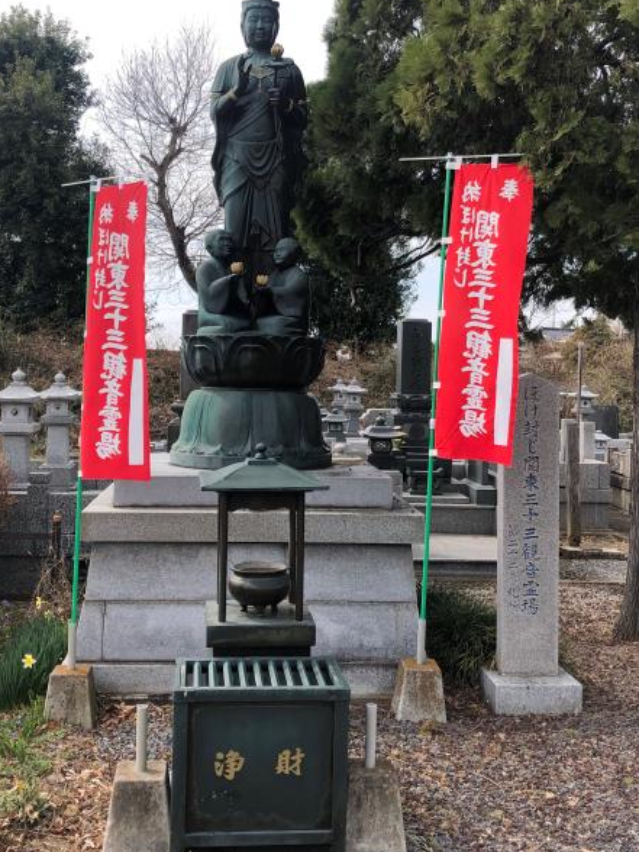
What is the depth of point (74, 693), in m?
4.875
